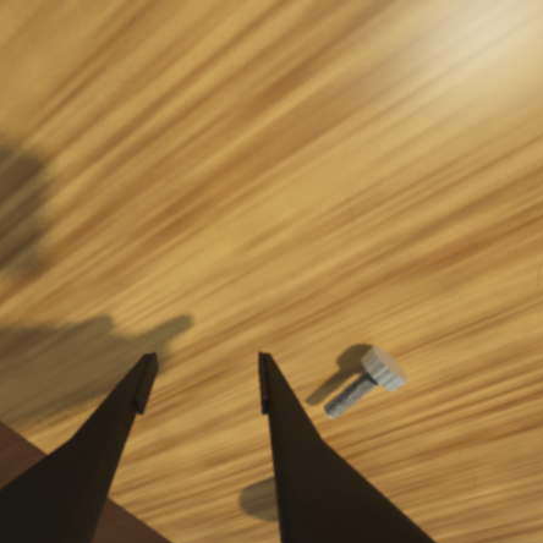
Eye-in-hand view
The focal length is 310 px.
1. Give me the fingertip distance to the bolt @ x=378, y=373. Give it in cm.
approx. 7.8cm
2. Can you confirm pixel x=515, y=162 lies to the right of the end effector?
yes
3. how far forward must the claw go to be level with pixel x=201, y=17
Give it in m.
approx. 0.041m
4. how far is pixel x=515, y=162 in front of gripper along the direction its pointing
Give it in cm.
approx. 4.1cm
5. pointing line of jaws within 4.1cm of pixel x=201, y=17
no
